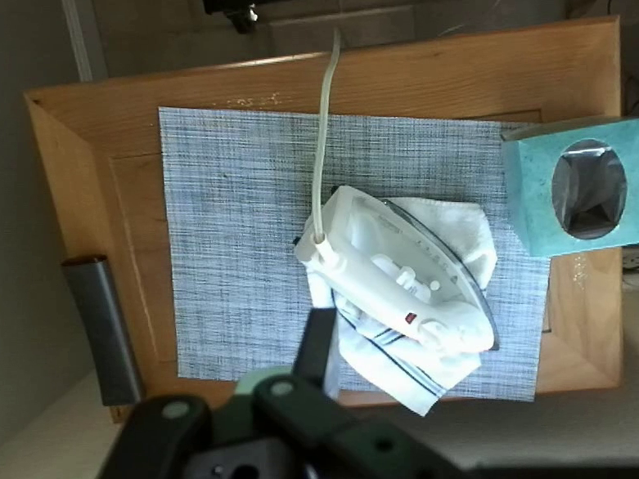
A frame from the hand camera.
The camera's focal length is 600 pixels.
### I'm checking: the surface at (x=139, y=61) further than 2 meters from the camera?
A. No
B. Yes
A.

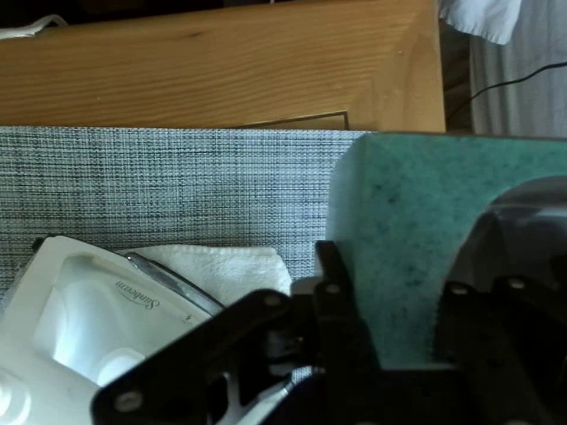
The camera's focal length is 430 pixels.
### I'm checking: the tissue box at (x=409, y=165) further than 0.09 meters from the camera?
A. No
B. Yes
B.

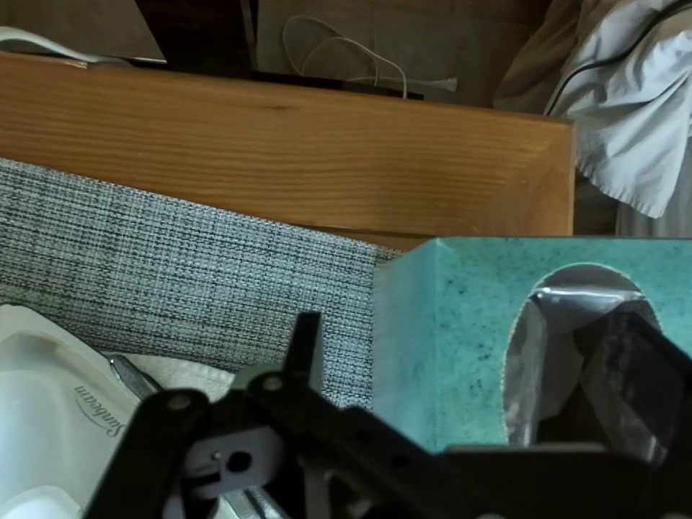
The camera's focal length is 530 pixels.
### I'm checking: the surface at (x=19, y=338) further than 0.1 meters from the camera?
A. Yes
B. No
A.

